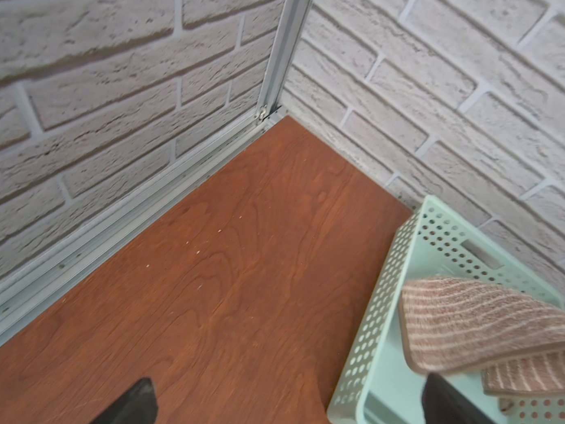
- Check whether the distance from the camera to the point at (x=542, y=421) exceeds 6 inches.
- Yes.
- camera to the point at (x=487, y=166) distance pls
Measure in inches. Answer in a sentence.
- The distance between the lens and the point at (x=487, y=166) is 18 inches.
- The point at (x=310, y=352) further away than the point at (x=56, y=139)?
- Yes.
- The point at (x=5, y=276) nearer to the lens than the point at (x=101, y=209)?
- Yes.
- Depth reading at the point at (x=555, y=421) (inches)? Answer in a sentence.
- From where the picture was taken, the point at (x=555, y=421) is about 12 inches away.
- How far is it from the point at (x=310, y=352) over to the point at (x=5, y=276) (inches)? Answer in a sentence.
- As the crow flies, the point at (x=310, y=352) to the point at (x=5, y=276) is 13 inches.
